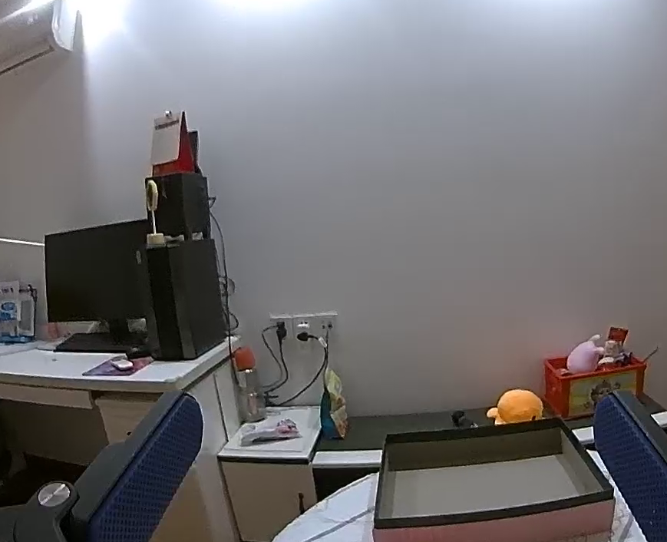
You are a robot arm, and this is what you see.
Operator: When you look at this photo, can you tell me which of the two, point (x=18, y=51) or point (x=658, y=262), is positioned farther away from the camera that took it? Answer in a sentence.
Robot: Point (x=18, y=51), it's more distant.
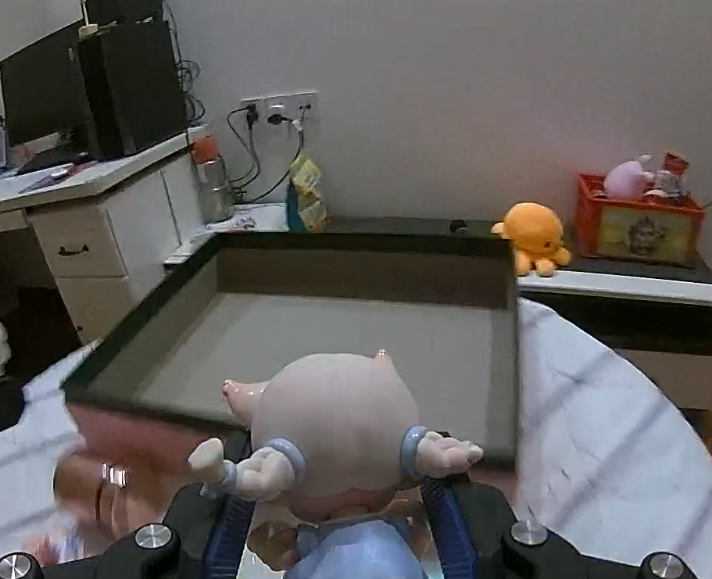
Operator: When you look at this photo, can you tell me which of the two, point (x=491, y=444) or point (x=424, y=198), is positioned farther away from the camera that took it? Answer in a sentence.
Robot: Point (x=424, y=198), it's more distant.
